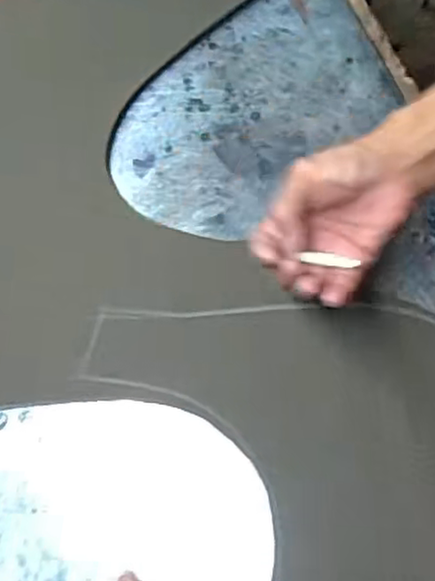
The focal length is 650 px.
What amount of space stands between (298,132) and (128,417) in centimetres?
28.2

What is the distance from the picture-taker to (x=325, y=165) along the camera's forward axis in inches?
17.25

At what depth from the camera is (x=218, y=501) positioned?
487 millimetres

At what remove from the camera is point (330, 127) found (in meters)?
0.572

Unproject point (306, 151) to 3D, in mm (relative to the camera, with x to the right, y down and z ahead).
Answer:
(81, -128, 570)

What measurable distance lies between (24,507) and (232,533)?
14.5 cm

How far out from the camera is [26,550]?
0.478 metres

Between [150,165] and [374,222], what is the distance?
0.225 meters

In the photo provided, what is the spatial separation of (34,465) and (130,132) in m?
0.289

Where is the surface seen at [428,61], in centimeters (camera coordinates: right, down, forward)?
(55.9, -60.6, 160.2)

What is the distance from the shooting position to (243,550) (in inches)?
18.75

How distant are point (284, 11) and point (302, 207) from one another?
28.2cm

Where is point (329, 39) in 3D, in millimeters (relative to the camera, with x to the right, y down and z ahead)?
(111, -248, 598)

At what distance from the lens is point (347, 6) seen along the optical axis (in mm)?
610

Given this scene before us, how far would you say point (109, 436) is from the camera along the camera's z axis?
499 millimetres

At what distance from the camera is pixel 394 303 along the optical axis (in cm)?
51.8

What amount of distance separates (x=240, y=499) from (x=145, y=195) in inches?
10.04

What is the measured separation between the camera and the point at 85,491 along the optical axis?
19.31 inches
